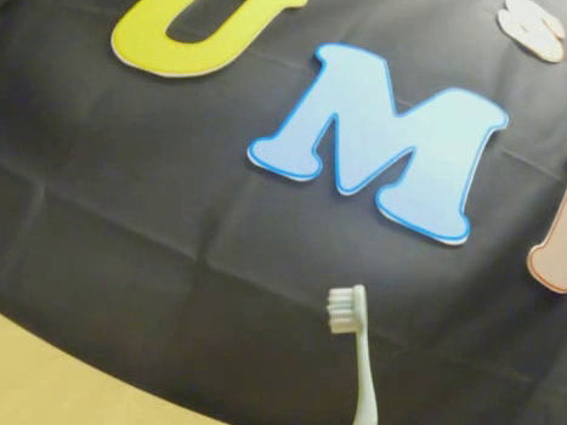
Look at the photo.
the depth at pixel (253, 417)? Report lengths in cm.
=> approximately 56.8 centimetres
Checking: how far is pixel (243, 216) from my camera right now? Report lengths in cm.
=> approximately 63.7 centimetres
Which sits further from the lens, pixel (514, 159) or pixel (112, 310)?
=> pixel (514, 159)
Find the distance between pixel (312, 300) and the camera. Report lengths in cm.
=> approximately 61.4 centimetres
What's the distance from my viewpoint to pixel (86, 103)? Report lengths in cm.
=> approximately 65.5 centimetres
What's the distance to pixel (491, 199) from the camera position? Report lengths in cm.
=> approximately 66.6 centimetres
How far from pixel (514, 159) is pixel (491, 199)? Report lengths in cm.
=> approximately 12.3 centimetres
